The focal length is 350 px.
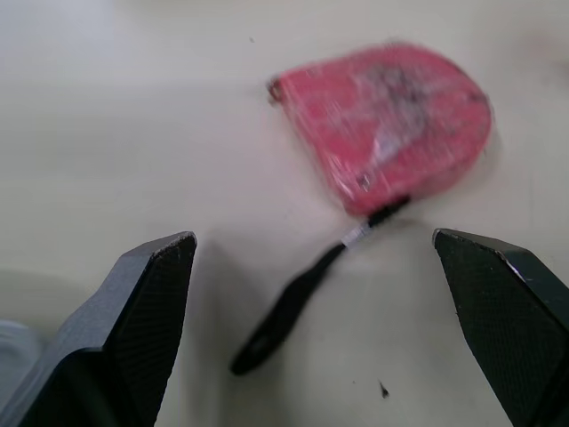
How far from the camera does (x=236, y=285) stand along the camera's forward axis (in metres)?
0.099

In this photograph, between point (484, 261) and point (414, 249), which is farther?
point (414, 249)

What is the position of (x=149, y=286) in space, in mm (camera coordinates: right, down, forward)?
(-27, 14, 69)

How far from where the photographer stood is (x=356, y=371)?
0.087m

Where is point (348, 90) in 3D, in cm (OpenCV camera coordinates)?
(2.1, -4.0, 11.1)

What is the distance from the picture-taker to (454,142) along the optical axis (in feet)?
0.329

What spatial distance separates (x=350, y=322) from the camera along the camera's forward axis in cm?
9.3

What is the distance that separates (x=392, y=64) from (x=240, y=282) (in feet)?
0.281

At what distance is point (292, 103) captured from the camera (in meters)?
0.114

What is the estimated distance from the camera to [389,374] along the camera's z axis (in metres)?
0.086

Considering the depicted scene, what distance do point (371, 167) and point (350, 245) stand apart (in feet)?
0.076

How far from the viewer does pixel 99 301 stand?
63 millimetres

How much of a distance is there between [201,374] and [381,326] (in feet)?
0.159

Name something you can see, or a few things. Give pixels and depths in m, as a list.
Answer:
- pink tape measure [391,124]: 0.104 m

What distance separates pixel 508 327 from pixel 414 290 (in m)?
0.028

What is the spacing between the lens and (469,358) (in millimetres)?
84
